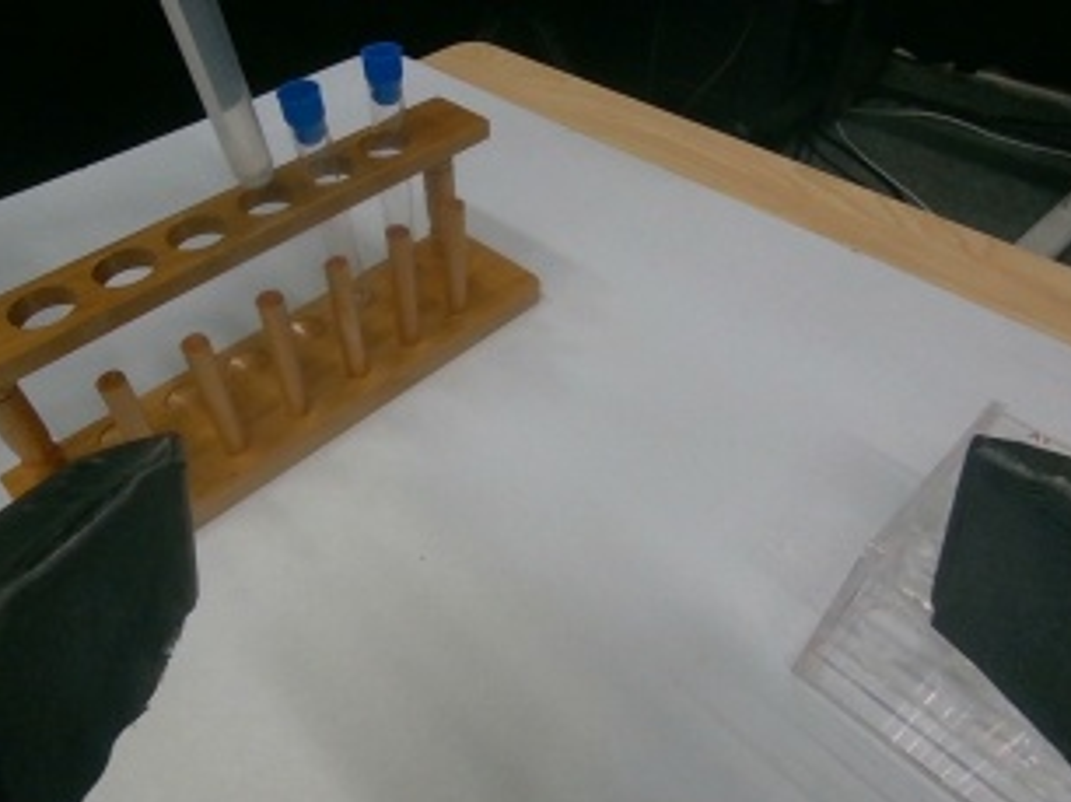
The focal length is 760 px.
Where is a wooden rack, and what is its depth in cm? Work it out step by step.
Position in the image: (267, 393)
Opposite edges: (11, 450), (469, 239)
Size in the image = √((469 - 11)² + (450 - 239)²) = 504 px
Actual size ≈ 19.5 cm
Distance = focal length · actual size / size in the image = 760 · 19.5 / 504 = 29.4 cm
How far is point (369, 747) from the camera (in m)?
0.237
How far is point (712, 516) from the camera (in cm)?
29.2
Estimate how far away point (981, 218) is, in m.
1.469
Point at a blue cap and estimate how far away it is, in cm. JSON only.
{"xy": [299, 96], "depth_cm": 27.7}
